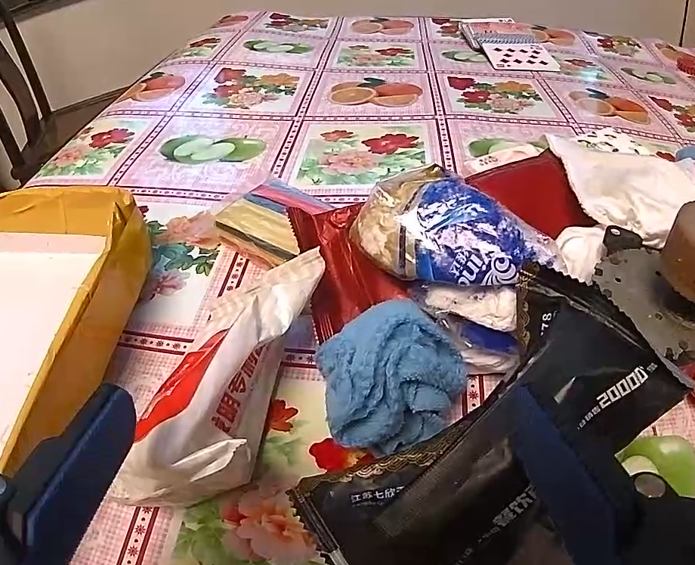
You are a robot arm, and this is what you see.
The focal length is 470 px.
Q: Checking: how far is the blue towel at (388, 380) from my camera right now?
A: 15.0 cm.
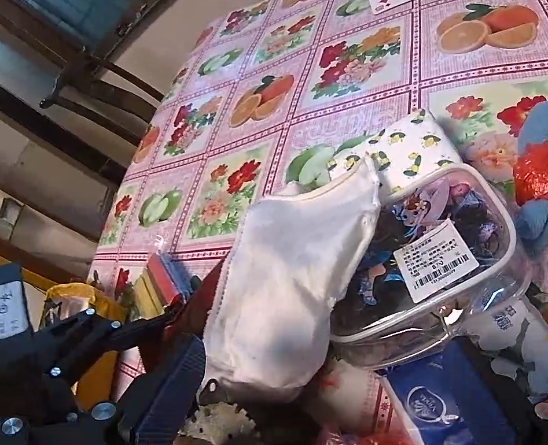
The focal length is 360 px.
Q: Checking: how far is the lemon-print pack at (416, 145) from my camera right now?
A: 17.8 cm.
